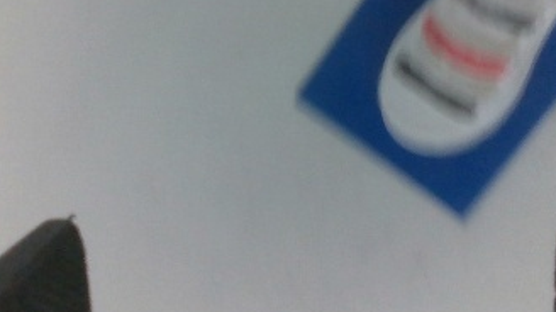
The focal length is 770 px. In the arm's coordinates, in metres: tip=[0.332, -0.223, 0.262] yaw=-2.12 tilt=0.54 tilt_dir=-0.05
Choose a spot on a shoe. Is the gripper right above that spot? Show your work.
Shoe: at (492, 22)
Spot straight below the gripper: (459, 176)
Error right in the image ≈ 0.020 m
Error up in the image ≈ 0.061 m
Image right, in the arm's axes = (cos(yaw), sin(yaw)) = (cos(-2.12), sin(-2.12)) = (-0.522, -0.853)
Image up, in the arm's axes = (-sin(yaw), cos(yaw)) = (0.853, -0.522)
Move = error right × image right + error up × image up = 0.020 × (-0.522, -0.853) + 0.061 × (0.853, -0.522) = (0.042, -0.049) m
Target = tip + move = (0.332, -0.223) + (0.042, -0.049) = (0.374, -0.272) m
Distance to move = √(0.042² + (-0.049)²) = 0.065 m
Lined up (within 0.02 m)? 0.065 ≥ 0.02, so no
